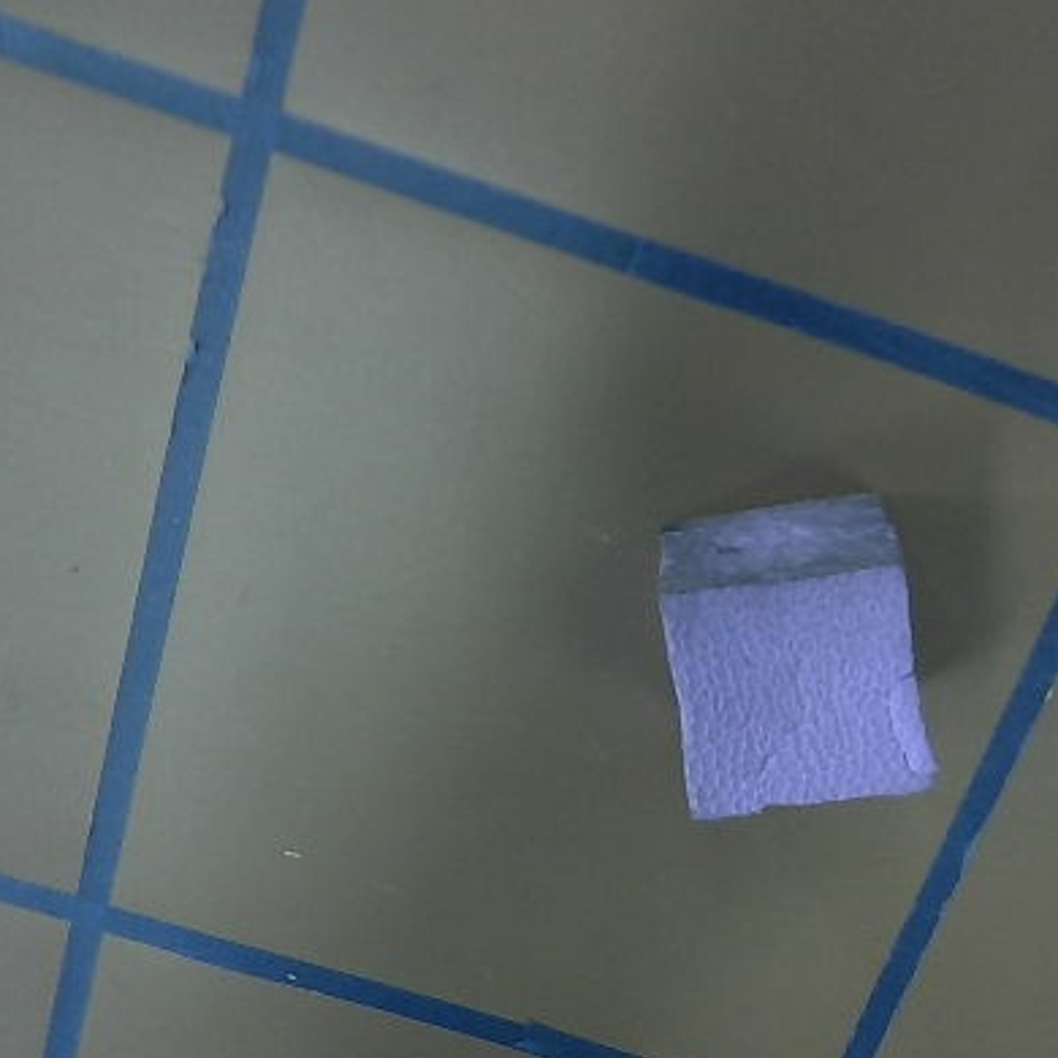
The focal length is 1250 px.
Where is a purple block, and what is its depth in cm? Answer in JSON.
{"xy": [796, 693], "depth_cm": 28.5}
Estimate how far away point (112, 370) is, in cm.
31.9
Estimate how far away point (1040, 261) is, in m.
0.301
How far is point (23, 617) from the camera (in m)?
0.344
